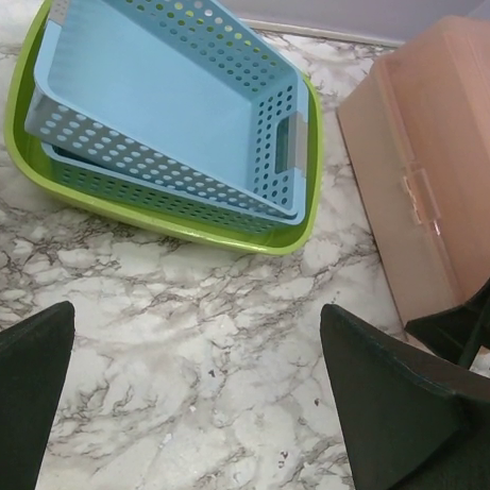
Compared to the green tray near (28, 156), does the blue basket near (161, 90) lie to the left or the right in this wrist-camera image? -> Right.
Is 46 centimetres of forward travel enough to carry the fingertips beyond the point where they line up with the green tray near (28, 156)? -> Yes.
